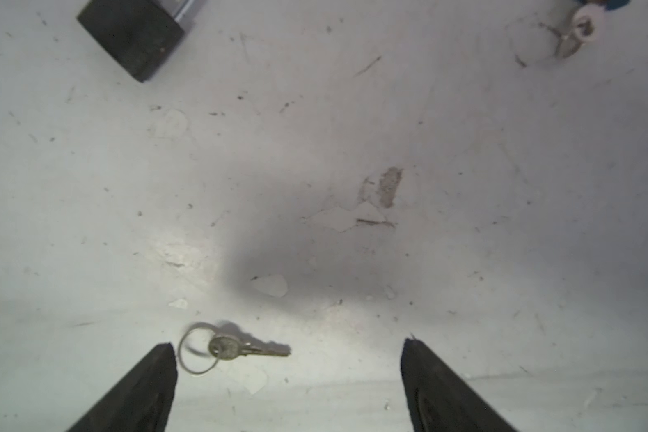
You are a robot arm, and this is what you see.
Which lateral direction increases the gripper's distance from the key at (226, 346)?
Right.
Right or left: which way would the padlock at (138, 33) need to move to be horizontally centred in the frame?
Right.
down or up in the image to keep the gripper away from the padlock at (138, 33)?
Down.
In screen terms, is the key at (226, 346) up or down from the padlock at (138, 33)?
Down.
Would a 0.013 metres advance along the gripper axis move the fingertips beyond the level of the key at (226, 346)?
No.
